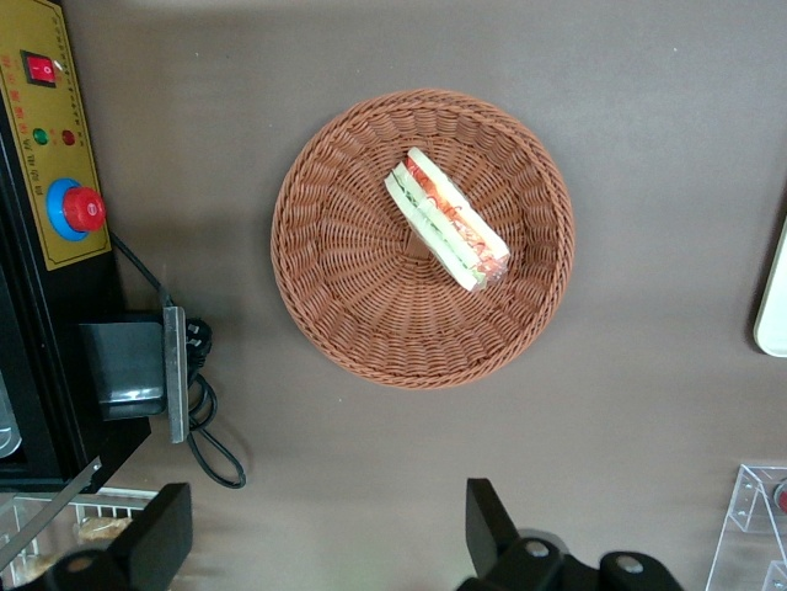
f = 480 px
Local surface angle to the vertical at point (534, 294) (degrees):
30
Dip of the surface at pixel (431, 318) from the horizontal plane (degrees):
1
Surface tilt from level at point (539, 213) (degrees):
62
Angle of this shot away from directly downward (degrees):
16
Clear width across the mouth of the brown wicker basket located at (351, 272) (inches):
10.8
